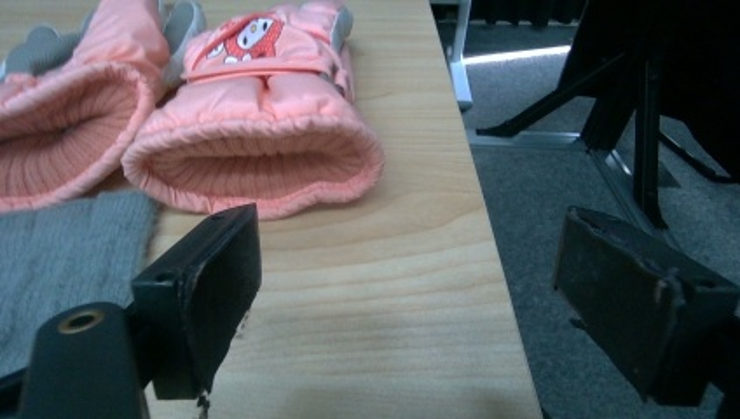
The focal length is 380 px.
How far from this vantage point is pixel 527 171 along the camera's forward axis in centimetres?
113.8

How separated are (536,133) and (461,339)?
1.290 m

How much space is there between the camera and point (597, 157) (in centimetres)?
118.7

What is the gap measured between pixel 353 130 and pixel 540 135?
4.195 ft

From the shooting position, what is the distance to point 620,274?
0.237ft

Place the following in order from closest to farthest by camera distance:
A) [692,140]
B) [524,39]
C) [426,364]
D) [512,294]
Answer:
1. [426,364]
2. [512,294]
3. [692,140]
4. [524,39]

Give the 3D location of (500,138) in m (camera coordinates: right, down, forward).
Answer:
(0.437, -0.238, 1.255)

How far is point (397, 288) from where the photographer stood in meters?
0.143

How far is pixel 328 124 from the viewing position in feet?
0.455

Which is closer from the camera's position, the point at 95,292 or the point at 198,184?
the point at 95,292

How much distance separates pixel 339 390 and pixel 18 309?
11.0 cm

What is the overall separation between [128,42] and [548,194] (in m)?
1.083

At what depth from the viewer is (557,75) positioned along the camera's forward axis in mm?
1565

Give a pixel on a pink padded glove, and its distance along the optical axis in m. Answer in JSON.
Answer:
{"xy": [262, 123], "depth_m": 0.135}

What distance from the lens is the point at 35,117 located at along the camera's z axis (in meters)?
0.153

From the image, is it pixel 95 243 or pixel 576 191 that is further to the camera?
pixel 576 191

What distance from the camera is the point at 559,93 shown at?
1.135 m

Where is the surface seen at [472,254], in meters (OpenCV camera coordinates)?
(0.042, 0.018, 0.154)
